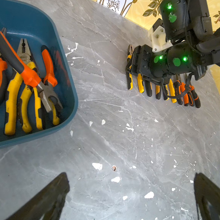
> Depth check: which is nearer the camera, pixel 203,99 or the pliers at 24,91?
The pliers at 24,91 is in front.
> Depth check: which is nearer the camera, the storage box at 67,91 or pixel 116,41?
The storage box at 67,91 is in front.
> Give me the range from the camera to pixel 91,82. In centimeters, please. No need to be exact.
Looks like 34 cm.
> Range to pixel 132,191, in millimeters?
Roughly 276 mm from the viewpoint.
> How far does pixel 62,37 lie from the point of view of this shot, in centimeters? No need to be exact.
36 cm.
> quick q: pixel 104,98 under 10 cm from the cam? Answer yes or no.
No.
